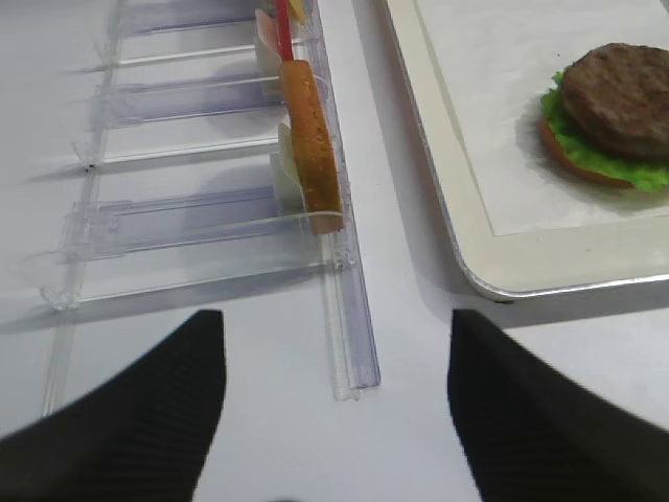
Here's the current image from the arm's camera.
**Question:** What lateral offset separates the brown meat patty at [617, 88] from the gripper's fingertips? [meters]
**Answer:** right: 0.190 meters

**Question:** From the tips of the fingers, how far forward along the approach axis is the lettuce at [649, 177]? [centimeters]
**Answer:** 21.6 centimeters

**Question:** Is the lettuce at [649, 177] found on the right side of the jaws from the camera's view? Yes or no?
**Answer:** yes

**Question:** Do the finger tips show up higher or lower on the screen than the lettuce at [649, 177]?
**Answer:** lower

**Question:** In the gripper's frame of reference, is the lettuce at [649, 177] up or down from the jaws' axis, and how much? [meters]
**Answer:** down: 0.021 meters

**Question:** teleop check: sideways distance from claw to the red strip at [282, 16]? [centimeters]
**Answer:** left: 3.4 centimeters

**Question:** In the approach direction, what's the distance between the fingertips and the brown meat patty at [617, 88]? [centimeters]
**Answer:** 25.1 centimeters

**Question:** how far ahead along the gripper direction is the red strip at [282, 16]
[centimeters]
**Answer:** 27.4 centimeters

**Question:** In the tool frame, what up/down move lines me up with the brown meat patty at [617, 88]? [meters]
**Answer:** up: 0.031 meters

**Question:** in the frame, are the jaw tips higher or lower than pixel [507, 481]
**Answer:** higher

